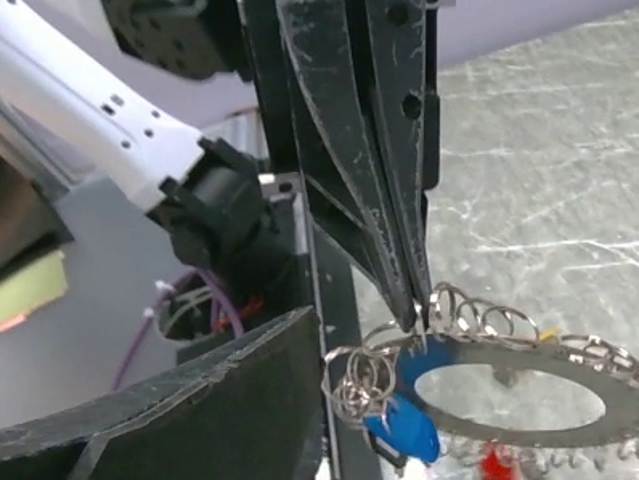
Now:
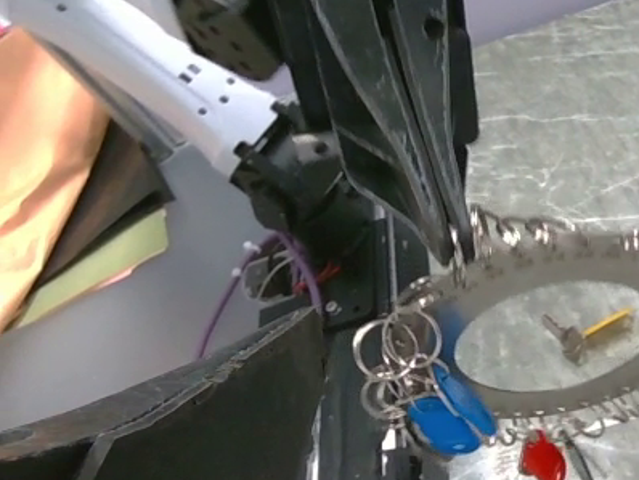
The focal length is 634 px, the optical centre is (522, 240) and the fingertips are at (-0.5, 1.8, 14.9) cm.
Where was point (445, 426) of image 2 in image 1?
[407, 441]
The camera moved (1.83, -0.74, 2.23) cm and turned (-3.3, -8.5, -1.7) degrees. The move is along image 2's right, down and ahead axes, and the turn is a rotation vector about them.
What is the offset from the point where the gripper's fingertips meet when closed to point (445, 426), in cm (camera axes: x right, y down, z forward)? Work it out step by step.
Match in image 1: (407, 441)
Lens distortion: small
Without the rotation = (407, 441) rotated by (3.3, 8.5, 1.7) degrees = (498, 397)
Parallax in x = 498 - 445 = 53 px
Pixels from centre = 498 - 522 = -24 px
Depth = (focal length * move right - pixels from centre * move ahead) / parallax = (634 * 1.83 - (-24) * 2.23) / 53 = (1160.22 - (-53.52)) / 53 = 1213.74 / 53 = 22.9 cm
Right of the camera = (x - centre x) * depth / focal length = (445 - 522) * 22.9 / 634 = -2.8 cm
Down from the camera = (y - centre y) * depth / focal length = (426 - 240) * 22.9 / 634 = 6.7 cm
From the fingertips = (right, down, depth) - fingertips = (-2.8, 6.7, 22.9) - (-0.5, 1.8, 14.9) = (-2.3, 4.9, 8.0) cm
Between the fingers? no
